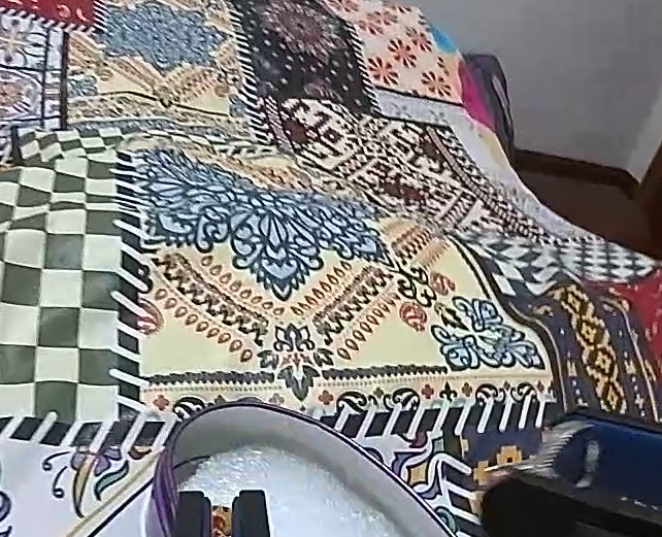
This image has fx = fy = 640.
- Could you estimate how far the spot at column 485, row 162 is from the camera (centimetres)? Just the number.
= 66.2
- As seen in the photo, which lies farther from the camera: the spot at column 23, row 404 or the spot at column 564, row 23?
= spot at column 564, row 23
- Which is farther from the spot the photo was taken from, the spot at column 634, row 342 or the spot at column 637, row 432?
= spot at column 634, row 342
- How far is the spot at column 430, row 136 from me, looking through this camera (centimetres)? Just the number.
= 65.6
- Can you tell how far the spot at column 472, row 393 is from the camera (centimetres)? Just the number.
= 23.9
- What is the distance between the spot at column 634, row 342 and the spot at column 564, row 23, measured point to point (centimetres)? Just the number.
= 170.6
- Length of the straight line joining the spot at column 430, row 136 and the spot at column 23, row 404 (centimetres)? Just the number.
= 54.7
